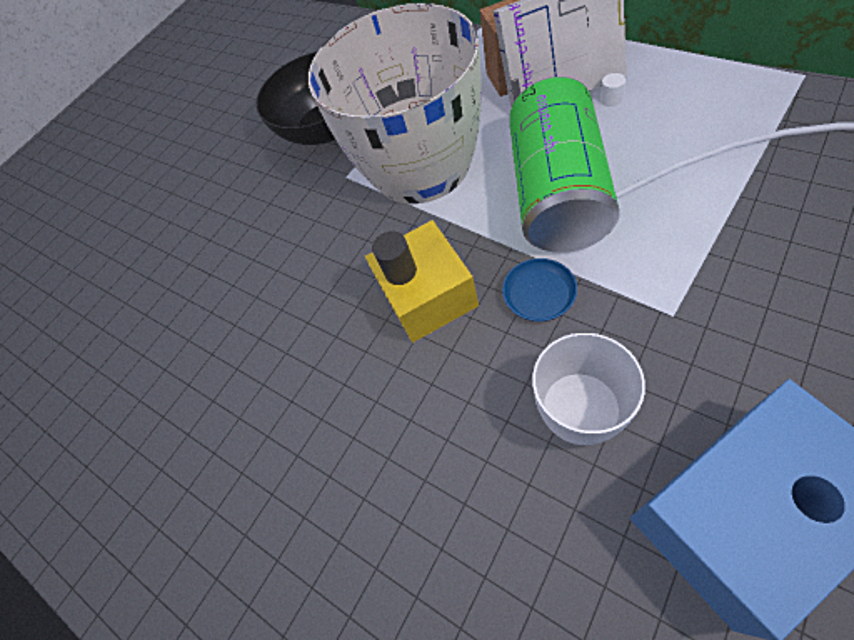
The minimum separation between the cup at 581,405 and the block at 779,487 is 34 millimeters.
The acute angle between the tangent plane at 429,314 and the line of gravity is 0 deg.
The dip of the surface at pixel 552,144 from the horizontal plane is 12 deg.
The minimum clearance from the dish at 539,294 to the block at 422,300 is 18 millimeters.
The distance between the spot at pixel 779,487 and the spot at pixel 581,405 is 109 millimeters.
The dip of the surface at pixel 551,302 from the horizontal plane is 0 deg.
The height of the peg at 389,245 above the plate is 30 millimeters.
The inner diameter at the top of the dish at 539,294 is 50 millimeters.
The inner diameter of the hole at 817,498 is 20 millimeters.
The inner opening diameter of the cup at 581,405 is 56 millimeters.
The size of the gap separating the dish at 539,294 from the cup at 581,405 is 38 millimeters.
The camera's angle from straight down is 31 deg.
